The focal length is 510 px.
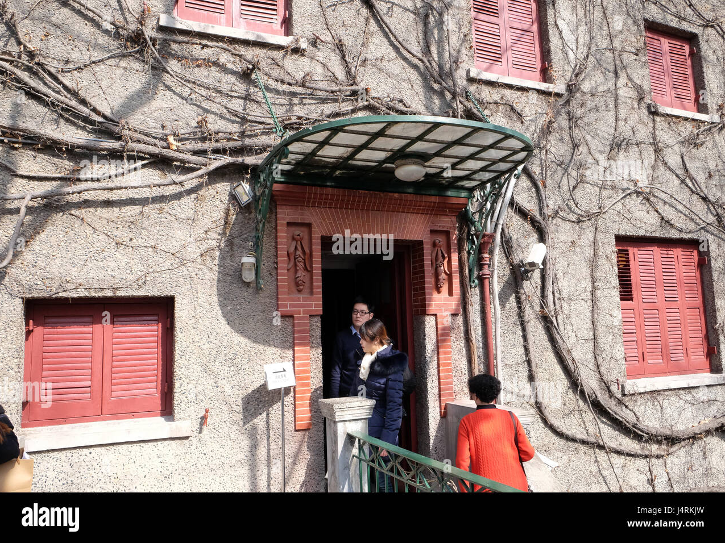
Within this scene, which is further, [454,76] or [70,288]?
[454,76]

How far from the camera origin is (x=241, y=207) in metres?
4.85

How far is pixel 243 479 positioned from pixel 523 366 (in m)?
3.29

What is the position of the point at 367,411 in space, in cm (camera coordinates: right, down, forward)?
(4, 119, 429)

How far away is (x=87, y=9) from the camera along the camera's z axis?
463cm

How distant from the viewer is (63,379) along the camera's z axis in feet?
14.0

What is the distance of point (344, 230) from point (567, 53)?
414cm

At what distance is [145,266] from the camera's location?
446 cm

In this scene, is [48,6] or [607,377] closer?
[48,6]

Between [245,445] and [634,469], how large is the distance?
15.5ft

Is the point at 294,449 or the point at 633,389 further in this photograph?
the point at 633,389

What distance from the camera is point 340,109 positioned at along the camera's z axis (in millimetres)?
5442

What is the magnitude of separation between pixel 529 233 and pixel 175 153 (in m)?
4.08

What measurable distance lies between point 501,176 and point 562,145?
6.11 feet

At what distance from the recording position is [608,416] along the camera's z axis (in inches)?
242

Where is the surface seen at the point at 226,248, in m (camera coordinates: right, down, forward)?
(-1.28, -0.22, 4.75)

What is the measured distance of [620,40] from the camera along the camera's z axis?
706 centimetres

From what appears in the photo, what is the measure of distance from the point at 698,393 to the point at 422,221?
4502mm

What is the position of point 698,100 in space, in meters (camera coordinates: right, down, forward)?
(5.15, -2.62, 7.74)

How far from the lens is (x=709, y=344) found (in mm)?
7060
